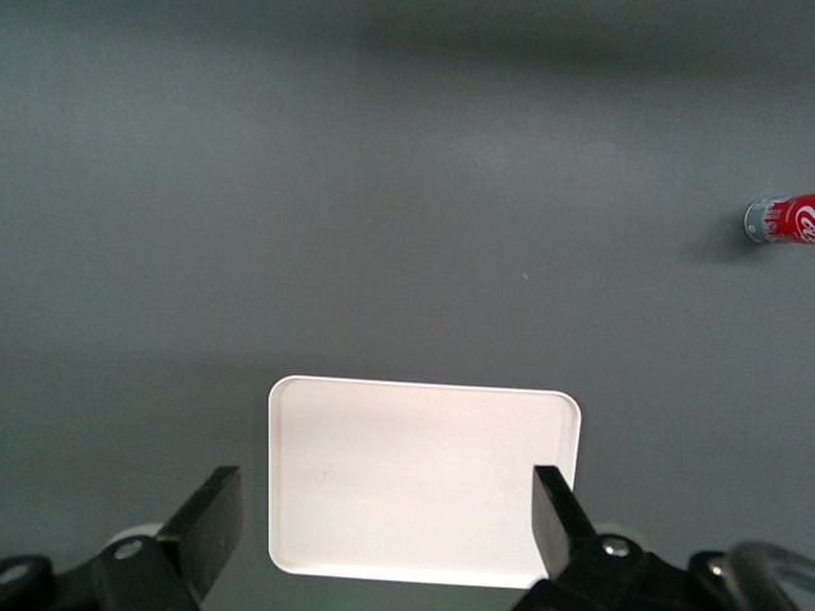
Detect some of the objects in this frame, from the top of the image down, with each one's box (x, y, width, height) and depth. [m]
red soda can: [744, 193, 71, 51], 0.498 m
white rectangular tray: [269, 377, 312, 211], 0.613 m

